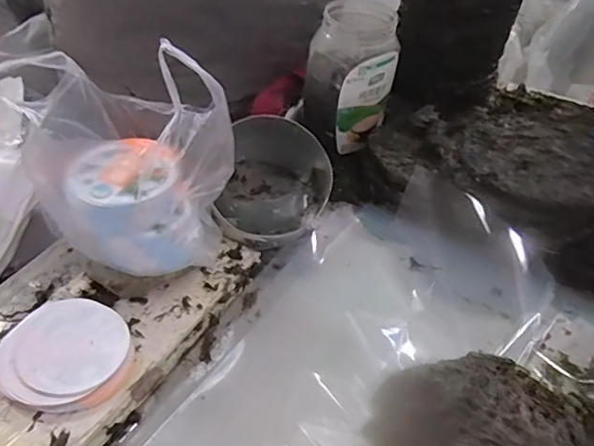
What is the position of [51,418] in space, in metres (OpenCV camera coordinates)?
(-0.254, 0.202, 0.507)

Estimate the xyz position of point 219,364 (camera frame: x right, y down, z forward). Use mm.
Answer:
(-92, 169, 608)

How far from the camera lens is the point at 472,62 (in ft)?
3.476

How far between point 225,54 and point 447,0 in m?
0.401

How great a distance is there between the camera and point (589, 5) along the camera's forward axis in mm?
2159

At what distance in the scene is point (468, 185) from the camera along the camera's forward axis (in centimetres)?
73.8

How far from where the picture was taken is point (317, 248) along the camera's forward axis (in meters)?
0.780

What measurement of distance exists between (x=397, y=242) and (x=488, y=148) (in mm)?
175

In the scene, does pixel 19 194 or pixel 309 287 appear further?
pixel 19 194

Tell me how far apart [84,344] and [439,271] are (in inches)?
18.84

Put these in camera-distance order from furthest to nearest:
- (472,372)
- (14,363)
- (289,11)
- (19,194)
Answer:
1. (289,11)
2. (19,194)
3. (14,363)
4. (472,372)

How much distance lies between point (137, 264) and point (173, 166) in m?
0.133

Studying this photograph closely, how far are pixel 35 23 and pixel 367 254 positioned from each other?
127.7 centimetres

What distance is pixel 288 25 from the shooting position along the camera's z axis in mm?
1004

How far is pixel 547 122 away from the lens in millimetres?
850

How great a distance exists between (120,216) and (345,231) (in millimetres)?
350

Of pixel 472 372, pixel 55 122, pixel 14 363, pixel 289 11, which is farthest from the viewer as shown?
pixel 289 11

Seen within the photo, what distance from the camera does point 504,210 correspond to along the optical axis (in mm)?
710

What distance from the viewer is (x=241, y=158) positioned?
3.016 feet

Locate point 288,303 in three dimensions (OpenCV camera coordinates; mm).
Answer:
(-12, 106, 674)

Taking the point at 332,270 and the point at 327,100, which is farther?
the point at 327,100

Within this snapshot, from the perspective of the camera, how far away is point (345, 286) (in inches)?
27.74

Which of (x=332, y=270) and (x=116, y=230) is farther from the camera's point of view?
(x=332, y=270)
